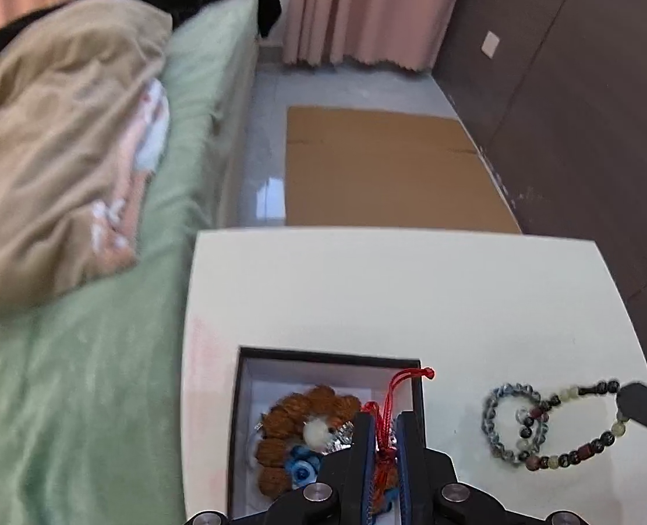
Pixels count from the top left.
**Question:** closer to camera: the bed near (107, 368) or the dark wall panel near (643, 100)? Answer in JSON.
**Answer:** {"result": "bed"}

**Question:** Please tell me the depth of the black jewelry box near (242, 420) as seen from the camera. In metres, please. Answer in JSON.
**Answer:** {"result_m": 0.18}

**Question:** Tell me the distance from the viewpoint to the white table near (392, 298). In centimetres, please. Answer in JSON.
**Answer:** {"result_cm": 28}

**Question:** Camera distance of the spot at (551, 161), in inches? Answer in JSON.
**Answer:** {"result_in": 32}

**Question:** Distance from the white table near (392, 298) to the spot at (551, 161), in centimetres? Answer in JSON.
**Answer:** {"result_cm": 84}

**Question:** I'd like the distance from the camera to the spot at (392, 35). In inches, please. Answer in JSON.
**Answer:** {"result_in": 54}

